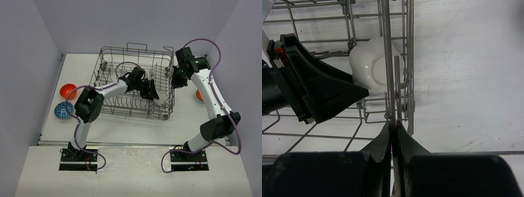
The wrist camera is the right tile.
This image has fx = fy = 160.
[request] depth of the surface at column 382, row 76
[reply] Around 255mm.
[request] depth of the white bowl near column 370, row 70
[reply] Around 245mm.
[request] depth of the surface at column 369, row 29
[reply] Around 323mm.
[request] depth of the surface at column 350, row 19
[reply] Around 310mm.
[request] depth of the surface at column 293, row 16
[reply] Around 328mm.
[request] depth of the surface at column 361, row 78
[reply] Around 256mm.
